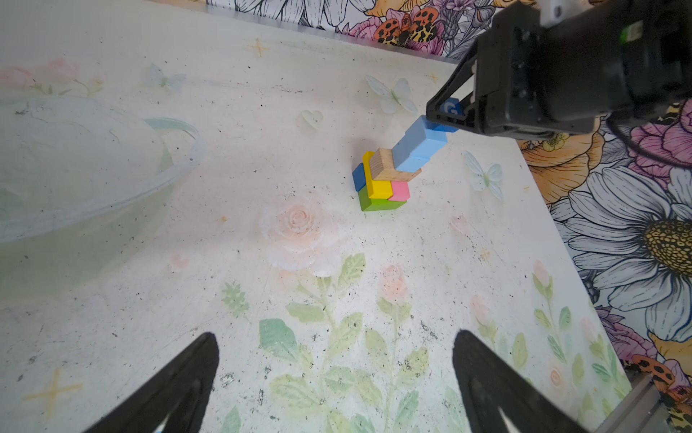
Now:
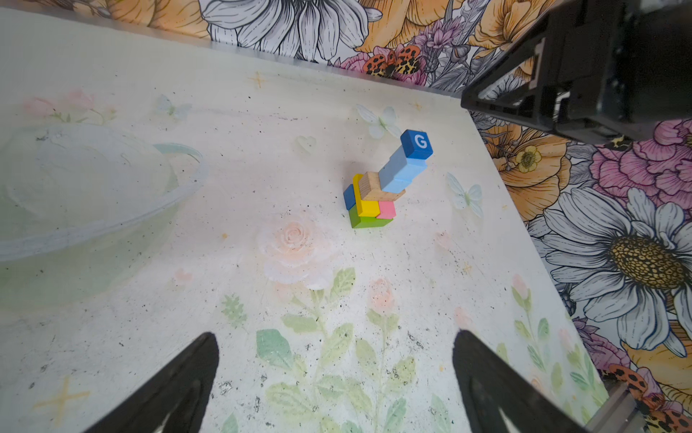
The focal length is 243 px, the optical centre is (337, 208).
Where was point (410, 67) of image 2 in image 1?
[426, 34]
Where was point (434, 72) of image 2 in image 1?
[452, 39]
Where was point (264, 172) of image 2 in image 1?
[265, 150]
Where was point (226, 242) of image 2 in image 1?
[226, 226]
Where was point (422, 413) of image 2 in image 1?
[436, 406]
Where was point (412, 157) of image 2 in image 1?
[433, 129]
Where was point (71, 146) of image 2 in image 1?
[54, 121]
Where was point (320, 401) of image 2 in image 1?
[327, 394]
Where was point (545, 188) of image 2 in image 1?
[572, 168]
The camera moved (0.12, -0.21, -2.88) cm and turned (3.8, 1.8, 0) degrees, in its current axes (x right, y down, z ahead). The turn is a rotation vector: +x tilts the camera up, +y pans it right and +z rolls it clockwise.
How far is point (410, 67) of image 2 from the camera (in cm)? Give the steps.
Match in image 1: (426, 34)
Lens distortion: small, but non-square pixels can throw off triangulation
Depth ~ 60.8 cm
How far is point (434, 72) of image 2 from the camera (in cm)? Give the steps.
Match in image 1: (452, 39)
Lens distortion: small, but non-square pixels can throw off triangulation
Depth ~ 64.2 cm
